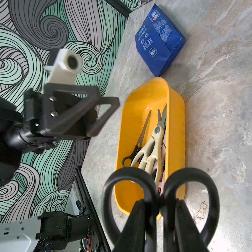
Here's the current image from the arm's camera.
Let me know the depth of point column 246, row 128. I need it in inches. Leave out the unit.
7.1
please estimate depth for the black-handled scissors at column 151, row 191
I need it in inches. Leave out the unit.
3.4
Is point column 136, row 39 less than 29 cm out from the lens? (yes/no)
no
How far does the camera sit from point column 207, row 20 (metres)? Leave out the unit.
0.266
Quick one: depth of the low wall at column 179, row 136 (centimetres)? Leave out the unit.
25.6
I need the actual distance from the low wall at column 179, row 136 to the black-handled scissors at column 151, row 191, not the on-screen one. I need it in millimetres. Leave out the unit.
191
